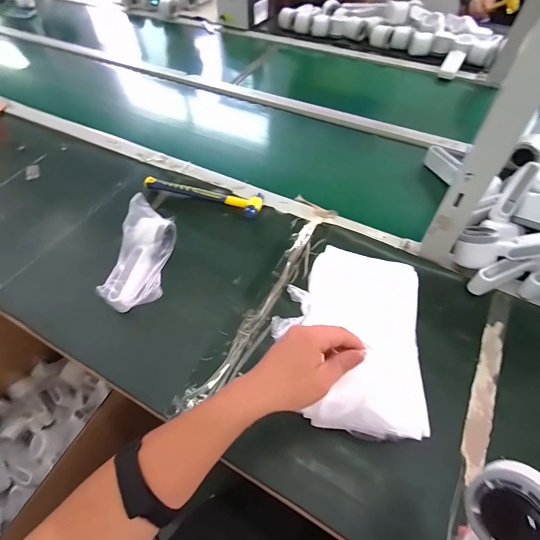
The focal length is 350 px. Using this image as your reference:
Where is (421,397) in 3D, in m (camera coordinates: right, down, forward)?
(0.186, 0.157, 0.447)

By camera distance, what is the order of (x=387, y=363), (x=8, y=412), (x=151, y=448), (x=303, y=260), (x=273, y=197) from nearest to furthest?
(x=151, y=448) → (x=387, y=363) → (x=303, y=260) → (x=273, y=197) → (x=8, y=412)

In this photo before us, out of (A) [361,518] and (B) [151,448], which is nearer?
(B) [151,448]

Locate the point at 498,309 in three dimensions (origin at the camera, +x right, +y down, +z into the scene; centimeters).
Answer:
(34.3, 5.9, 54.5)

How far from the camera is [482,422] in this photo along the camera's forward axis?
0.458m

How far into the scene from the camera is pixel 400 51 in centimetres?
106.6

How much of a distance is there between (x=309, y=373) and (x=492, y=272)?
0.356m

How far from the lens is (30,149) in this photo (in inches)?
31.24

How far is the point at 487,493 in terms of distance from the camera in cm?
27.1

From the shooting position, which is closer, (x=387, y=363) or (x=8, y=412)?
(x=387, y=363)

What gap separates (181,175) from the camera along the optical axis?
0.735 m

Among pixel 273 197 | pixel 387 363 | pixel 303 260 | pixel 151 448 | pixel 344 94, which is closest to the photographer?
pixel 151 448

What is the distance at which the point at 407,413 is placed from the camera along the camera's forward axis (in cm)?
42.7

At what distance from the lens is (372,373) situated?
0.455 metres

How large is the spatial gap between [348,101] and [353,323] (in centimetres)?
173.1

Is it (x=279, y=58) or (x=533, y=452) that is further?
(x=279, y=58)

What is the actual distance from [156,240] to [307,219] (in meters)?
0.271

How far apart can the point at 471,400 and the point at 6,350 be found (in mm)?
930

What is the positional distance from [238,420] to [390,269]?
12.19 inches

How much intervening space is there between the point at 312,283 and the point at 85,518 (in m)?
0.365

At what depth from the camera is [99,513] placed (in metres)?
0.324

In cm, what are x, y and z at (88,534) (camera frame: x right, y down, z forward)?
(-16.3, 23.5, 31.7)

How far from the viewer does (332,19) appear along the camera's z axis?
1.088 meters
